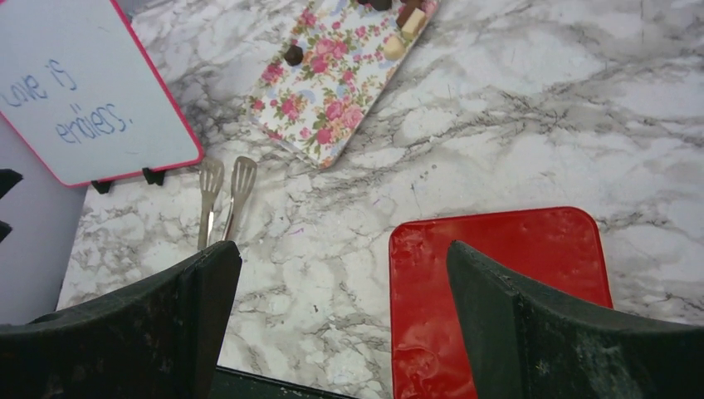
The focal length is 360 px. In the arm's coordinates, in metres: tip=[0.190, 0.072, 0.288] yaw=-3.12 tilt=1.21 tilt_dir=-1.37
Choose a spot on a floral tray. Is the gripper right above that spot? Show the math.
Floral tray: at (311, 100)
Going straight down, the gripper lands at: (460, 286)
Offset right in the image ~ -0.191 m
Offset up in the image ~ 0.280 m
Image right, in the arm's axes = (cos(yaw), sin(yaw)) = (cos(-3.12), sin(-3.12)) = (-1.000, -0.022)
Image up, in the arm's axes = (-sin(yaw), cos(yaw)) = (0.022, -1.000)
Move = offset right * image right + offset up * image up = -0.191 * (-1.000, -0.022) + 0.280 * (0.022, -1.000) = (0.197, -0.276) m
New position = tip + move = (0.190, 0.072) + (0.197, -0.276) = (0.387, -0.204) m
Length of the move = sqrt(0.197**2 + (-0.276)**2) = 0.339 m
Lined up (within 0.02 m)? 0.339 >= 0.02, so no
